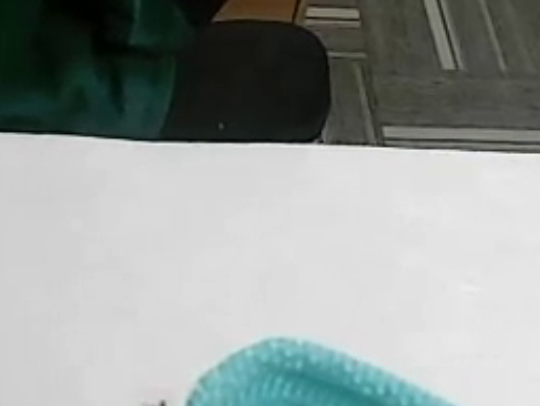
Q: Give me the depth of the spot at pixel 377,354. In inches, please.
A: 13.0 inches.
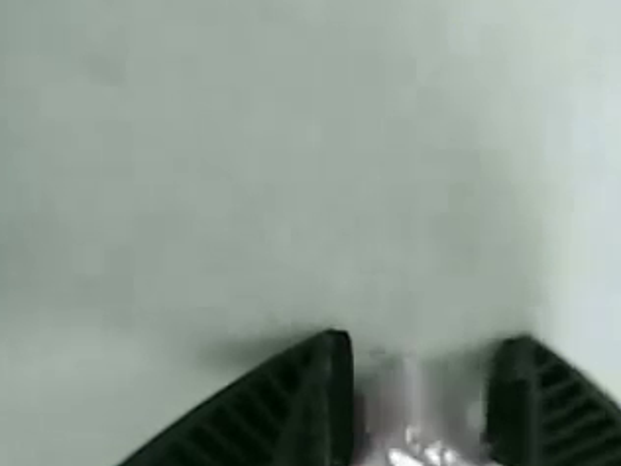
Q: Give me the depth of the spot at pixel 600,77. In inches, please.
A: 4.5 inches.
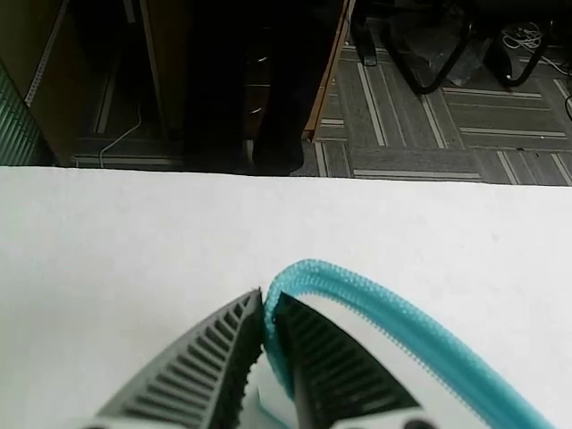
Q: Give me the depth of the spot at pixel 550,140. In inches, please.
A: 64.6 inches.
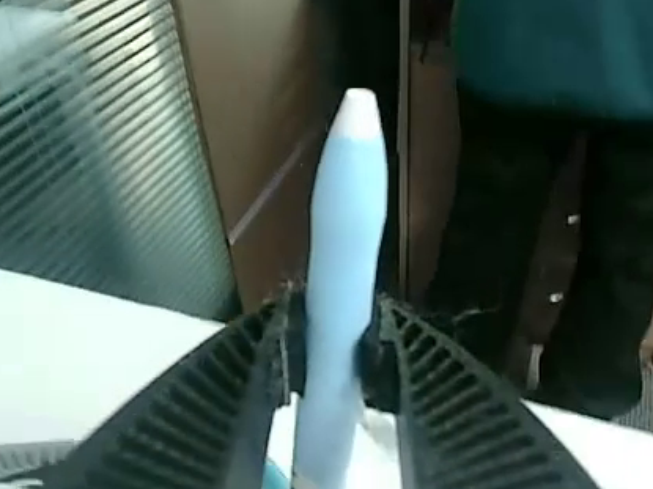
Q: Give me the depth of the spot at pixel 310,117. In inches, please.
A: 55.9 inches.
